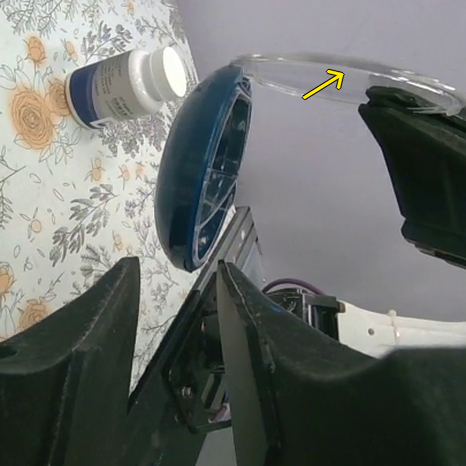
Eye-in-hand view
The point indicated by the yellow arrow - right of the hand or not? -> yes
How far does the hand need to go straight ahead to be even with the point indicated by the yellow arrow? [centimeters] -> 4.9 centimeters
